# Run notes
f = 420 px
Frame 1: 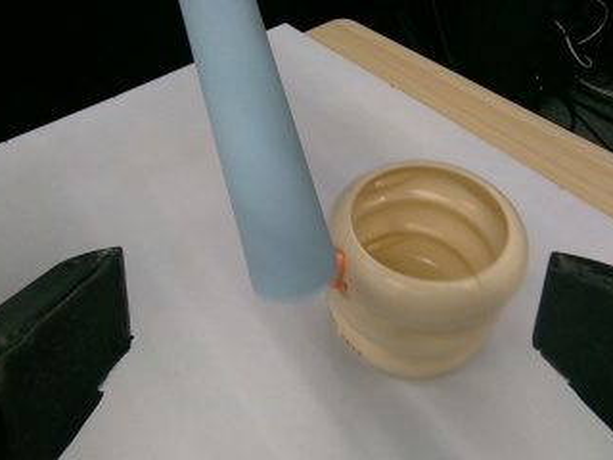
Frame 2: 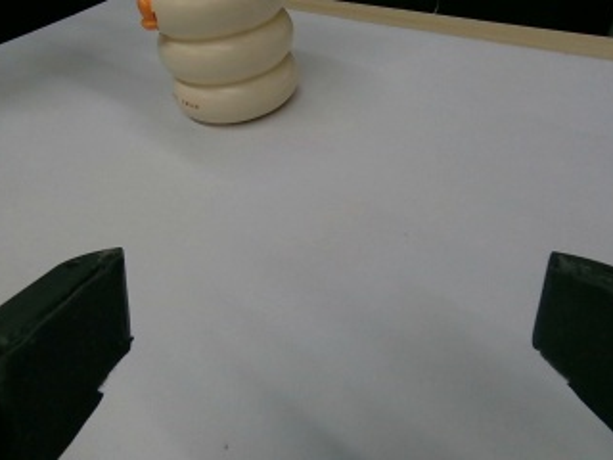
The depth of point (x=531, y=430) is 15.6cm.
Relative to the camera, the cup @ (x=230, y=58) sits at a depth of 28.0cm.
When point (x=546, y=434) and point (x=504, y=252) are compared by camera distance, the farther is point (x=504, y=252).
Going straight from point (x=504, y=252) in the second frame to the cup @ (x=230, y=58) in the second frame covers 20.9cm.
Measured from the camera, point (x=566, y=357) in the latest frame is 8.4cm away.
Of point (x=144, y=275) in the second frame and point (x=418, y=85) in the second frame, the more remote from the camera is point (x=418, y=85) in the second frame.
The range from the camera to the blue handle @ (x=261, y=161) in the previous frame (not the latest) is 16.7cm.
